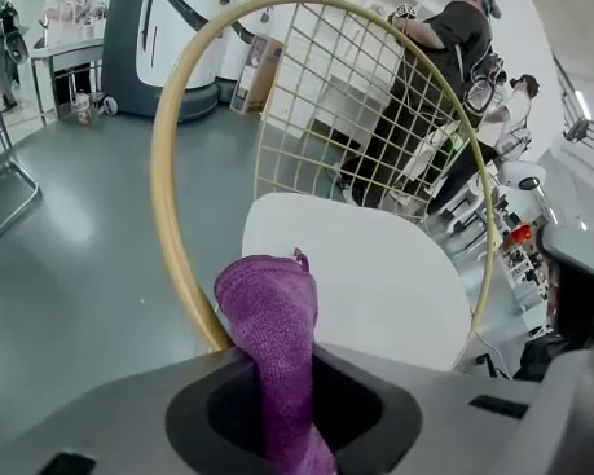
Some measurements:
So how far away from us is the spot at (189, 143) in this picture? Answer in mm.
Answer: In this image, the depth of the spot at (189, 143) is roughly 1031 millimeters.
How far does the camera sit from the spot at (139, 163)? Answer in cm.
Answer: The estimated depth of the spot at (139, 163) from the camera is 77.9 centimeters.
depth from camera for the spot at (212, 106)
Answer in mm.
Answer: The spot at (212, 106) is at a depth of 1280 millimeters.
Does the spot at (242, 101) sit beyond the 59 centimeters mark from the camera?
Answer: yes
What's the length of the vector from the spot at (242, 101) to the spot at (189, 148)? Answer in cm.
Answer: The vector from the spot at (242, 101) to the spot at (189, 148) has a length of 83.5 centimeters.
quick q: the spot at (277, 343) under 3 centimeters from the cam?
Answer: no
